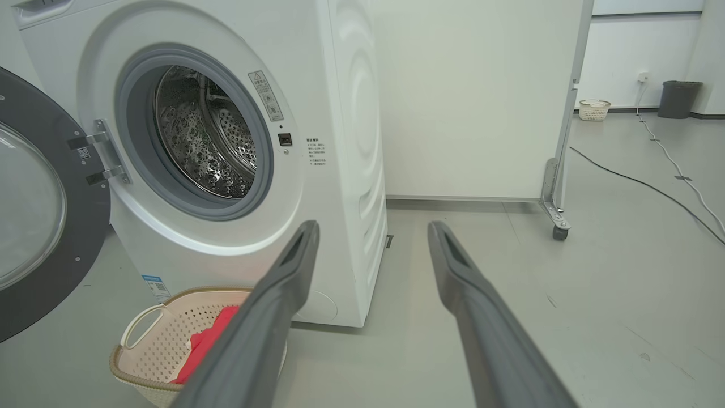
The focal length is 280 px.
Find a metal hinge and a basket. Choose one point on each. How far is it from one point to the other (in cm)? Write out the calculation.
Metal hinge: pixel (99, 139), depth ≈ 54.8 cm
Basket: pixel (147, 361), depth ≈ 56.4 cm
Offset across the image ≈ 46.9 cm
Depth offset = 56.4 - 54.8 = 1.6 cm
Distance = √(offset across the image² + depth offset²) = √(46.9² + 1.6²) = 46.9 cm
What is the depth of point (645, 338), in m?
0.582
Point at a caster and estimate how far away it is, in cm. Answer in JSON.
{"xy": [559, 233], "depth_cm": 92.3}
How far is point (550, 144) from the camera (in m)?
0.953
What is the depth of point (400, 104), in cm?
99.8
